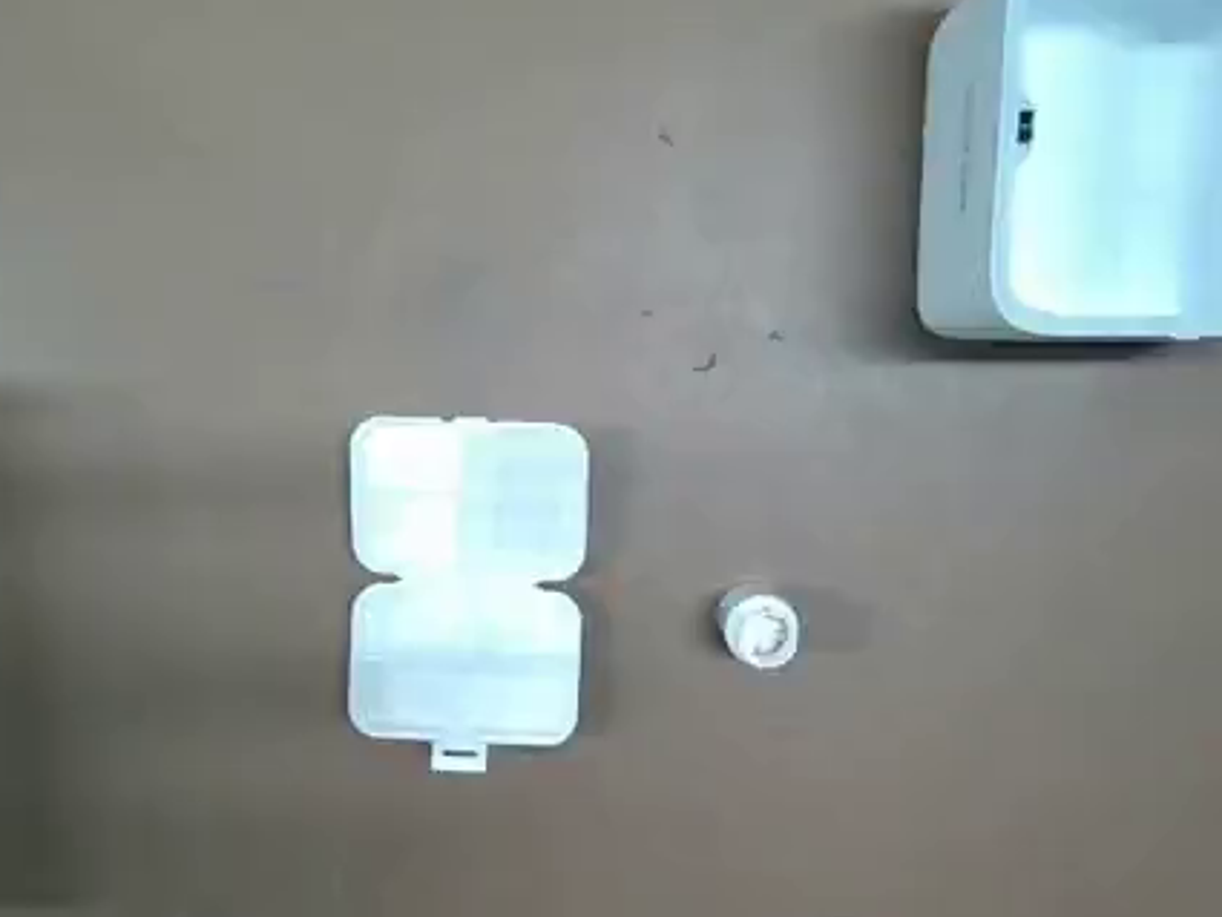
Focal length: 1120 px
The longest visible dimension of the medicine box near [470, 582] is 16.4 cm.
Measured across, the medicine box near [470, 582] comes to 10.0 cm.
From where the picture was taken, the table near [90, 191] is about 50.9 cm away.
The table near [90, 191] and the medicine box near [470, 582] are 25.1 cm apart.
